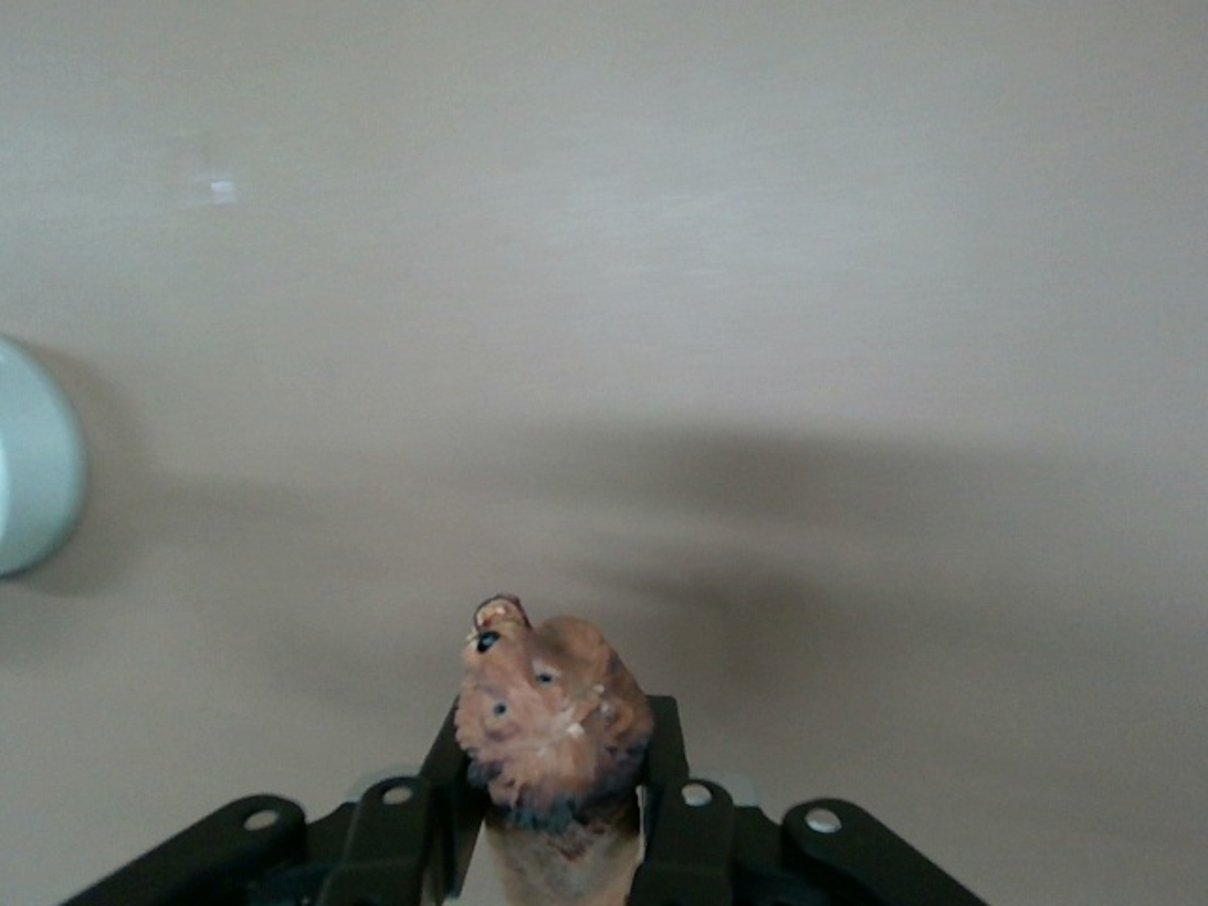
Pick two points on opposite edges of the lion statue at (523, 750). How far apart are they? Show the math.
Physical span ≈ 3.3 cm
Edges: (460, 745), (642, 762)
Span in the image = √((642 - 460)² + (762 - 745)²) = 183 px
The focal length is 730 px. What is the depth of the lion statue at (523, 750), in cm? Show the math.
Depth = focal length · physical span / span in the image = 730 · 3.3 / 183 = 13.2 cm
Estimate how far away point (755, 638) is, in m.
0.291
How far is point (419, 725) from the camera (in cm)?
32.4
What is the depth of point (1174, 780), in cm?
27.1
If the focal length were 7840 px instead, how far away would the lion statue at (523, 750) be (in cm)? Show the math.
Depth = focal length · physical span / span in the image = 7840 · 3.3 / 183 = 141.4 cm
